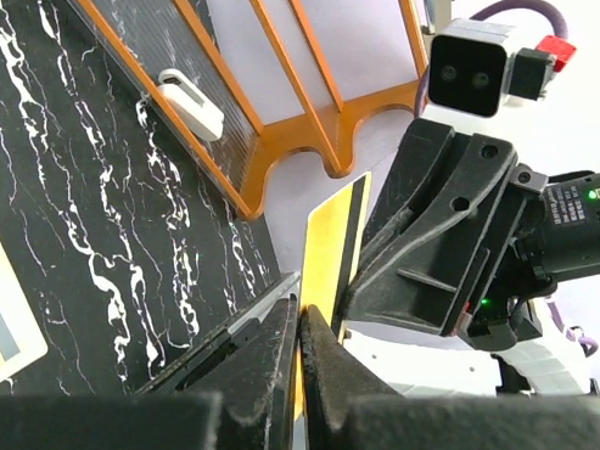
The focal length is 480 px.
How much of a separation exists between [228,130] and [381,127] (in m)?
0.236

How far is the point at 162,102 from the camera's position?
1.727 feet

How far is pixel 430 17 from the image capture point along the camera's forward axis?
0.542 m

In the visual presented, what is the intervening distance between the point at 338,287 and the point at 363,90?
59.5 centimetres

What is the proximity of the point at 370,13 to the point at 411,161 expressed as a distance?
0.522m

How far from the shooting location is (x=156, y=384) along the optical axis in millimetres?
451

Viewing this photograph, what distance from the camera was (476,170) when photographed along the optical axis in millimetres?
228

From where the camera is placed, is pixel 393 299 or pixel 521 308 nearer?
pixel 393 299

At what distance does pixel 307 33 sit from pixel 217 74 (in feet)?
0.486

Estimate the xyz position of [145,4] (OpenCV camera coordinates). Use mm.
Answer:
(-182, -260, 576)

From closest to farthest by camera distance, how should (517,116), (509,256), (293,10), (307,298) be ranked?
(307,298) < (517,116) < (509,256) < (293,10)

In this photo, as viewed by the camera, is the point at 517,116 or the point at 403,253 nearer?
the point at 403,253

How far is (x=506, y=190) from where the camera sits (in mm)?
245

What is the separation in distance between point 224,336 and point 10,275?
0.289m

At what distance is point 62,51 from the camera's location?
43.8 centimetres

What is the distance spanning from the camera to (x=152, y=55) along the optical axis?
0.571 m

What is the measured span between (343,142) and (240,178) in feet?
0.525

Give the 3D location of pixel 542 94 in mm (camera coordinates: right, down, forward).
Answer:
(127, -69, 252)

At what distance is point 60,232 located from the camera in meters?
0.391

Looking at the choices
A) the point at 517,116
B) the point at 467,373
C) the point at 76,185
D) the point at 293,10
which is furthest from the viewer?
the point at 293,10

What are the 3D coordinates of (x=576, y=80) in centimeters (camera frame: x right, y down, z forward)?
(35.2, -18.3, 61.0)

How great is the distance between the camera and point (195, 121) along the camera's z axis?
1.909ft

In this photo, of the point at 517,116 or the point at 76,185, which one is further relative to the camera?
the point at 76,185
